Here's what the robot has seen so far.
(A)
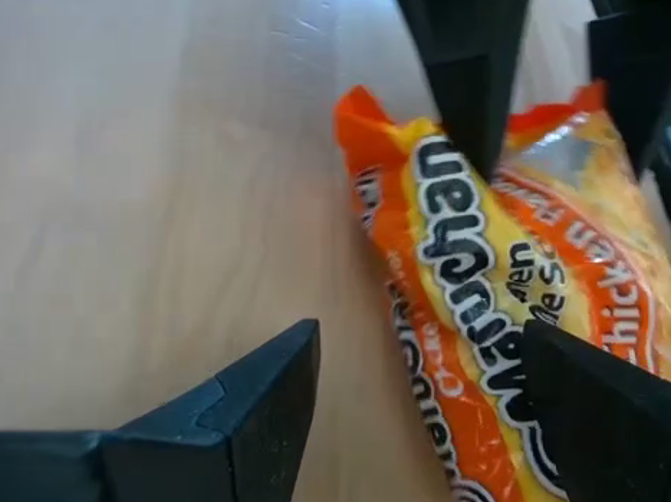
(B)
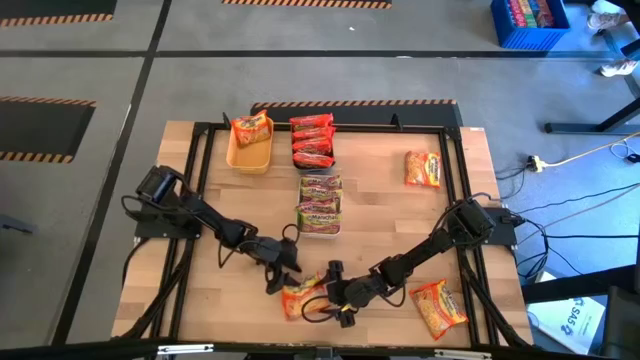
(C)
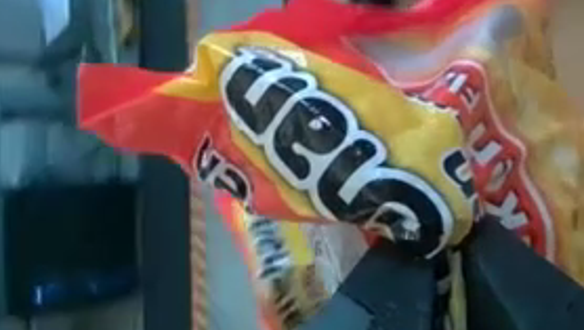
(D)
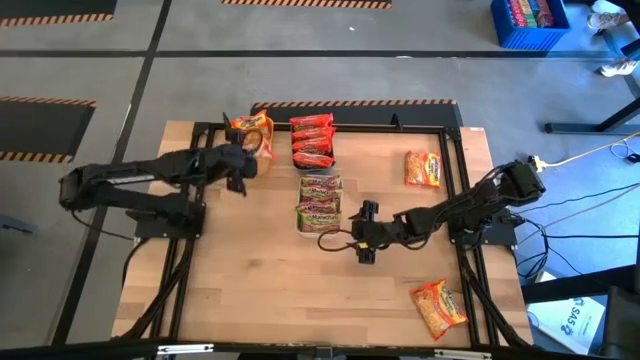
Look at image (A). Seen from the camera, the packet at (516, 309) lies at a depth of 0.113 m.
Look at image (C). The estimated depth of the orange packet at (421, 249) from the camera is 0.086 m.
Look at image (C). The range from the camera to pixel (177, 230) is 2.401 m.
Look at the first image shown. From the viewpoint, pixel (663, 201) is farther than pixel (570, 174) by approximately 0.101 m.
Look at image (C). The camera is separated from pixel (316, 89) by 0.096 m.
